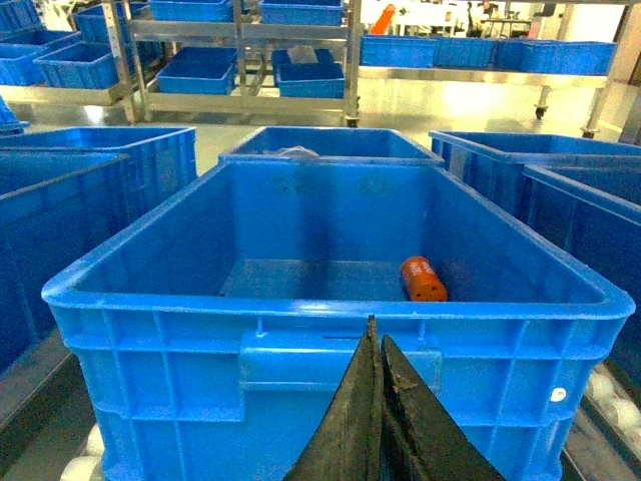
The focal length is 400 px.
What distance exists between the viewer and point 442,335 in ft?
0.70

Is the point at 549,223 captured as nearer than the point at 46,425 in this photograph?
No

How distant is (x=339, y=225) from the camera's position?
2.037 ft

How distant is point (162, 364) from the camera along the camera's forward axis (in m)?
0.22

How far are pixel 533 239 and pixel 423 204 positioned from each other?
0.30 m

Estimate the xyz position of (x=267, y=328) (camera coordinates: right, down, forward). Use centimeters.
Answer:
(-3.1, 4.1, 21.0)

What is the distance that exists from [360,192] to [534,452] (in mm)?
417

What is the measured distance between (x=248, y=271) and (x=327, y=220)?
14.1 cm

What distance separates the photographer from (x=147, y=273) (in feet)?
1.04

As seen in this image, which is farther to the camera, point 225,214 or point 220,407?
point 225,214

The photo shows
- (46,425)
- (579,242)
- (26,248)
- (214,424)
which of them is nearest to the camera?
(214,424)

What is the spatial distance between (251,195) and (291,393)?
420 mm

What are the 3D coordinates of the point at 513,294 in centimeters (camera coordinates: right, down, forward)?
(15.2, 3.6, 32.8)

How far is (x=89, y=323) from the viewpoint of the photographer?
21.1 cm

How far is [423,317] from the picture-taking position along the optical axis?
198mm

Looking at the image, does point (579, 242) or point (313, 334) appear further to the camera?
point (579, 242)

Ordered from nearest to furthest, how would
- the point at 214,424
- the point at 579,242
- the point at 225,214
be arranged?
1. the point at 214,424
2. the point at 579,242
3. the point at 225,214

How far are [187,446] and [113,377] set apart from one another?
0.210 ft

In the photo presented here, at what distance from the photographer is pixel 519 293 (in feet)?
1.04

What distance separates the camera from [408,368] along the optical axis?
8.3 centimetres

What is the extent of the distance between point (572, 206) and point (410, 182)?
0.21 metres

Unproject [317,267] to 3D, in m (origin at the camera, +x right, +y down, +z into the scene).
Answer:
(-0.015, 0.027, 0.623)

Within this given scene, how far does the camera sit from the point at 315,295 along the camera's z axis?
21.94 inches
